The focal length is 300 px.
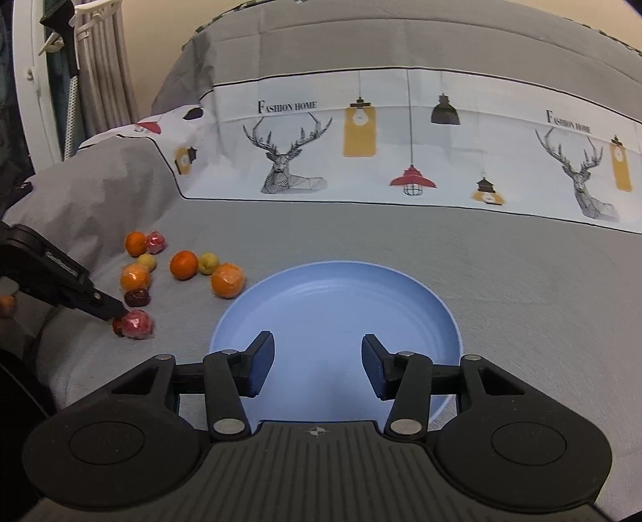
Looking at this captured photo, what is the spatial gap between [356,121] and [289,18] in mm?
309

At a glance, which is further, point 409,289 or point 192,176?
point 192,176

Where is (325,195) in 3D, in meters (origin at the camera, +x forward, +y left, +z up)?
(0.504, -0.013, 0.123)

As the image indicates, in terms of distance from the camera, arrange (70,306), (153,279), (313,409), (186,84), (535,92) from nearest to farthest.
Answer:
(313,409)
(70,306)
(153,279)
(535,92)
(186,84)

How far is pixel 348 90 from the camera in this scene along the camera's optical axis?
52.8 cm

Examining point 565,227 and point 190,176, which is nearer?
point 565,227

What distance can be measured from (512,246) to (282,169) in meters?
0.432

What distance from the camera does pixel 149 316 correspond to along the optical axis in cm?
27.9

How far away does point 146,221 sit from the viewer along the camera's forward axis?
46.0 centimetres

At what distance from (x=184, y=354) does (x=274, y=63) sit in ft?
1.961

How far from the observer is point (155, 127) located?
1.634ft

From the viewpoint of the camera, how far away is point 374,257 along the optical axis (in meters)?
0.354

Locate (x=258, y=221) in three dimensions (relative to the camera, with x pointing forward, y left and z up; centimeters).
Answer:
(45.2, 9.1, 7.1)

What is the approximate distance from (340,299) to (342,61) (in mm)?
505

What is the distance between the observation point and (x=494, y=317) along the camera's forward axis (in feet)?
0.842

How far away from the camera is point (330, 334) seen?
26.0cm

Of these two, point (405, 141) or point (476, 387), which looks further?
point (405, 141)

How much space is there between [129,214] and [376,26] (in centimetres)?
59.9

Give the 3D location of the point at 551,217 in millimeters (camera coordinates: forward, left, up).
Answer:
(396, -401, 88)

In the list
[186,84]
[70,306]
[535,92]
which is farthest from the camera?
[186,84]

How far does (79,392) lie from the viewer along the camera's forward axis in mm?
210

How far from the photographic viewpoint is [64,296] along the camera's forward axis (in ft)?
0.722

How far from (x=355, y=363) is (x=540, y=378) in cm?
16.4
